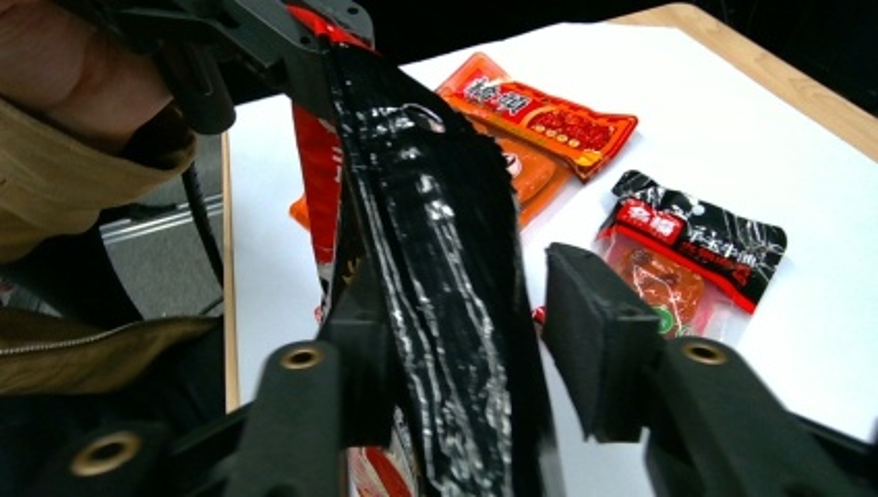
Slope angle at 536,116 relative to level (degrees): 5
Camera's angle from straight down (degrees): 38
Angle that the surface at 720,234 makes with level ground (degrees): 17
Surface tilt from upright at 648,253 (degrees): 86
